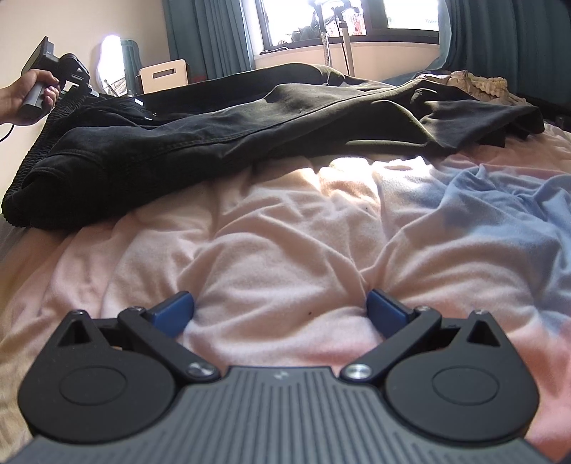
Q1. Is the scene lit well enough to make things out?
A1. Yes, daylight from the window makes the room clear, though the view outside is washed out.

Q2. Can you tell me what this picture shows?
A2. A dark garment that looks like a pair of trousers is stretched across a bed with rumpled pink and blue bedding, while a hand at the left holds a black gripping device near one end of it.

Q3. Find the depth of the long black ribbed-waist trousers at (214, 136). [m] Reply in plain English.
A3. That's 0.250 m.

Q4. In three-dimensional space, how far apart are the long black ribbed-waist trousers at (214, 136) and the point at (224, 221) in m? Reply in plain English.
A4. Approximately 0.102 m.

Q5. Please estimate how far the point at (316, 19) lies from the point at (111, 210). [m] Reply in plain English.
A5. Somewhere around 1.424 m.

